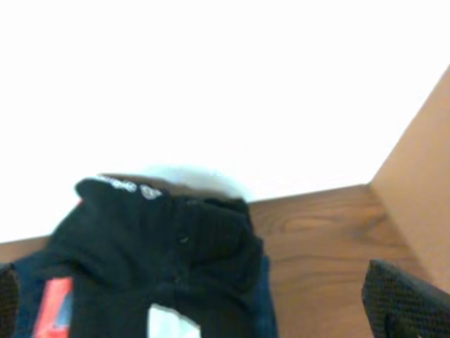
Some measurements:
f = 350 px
[request] Which direction and how far sideways to align the fingertips with the garment seen at <149, 247> in inches?
[reply] Left by 1.6 inches.
[request] Forward distance along the gripper's axis, fingertips to the garment seen at <149, 247> in inches?
[reply] 8.8 inches.
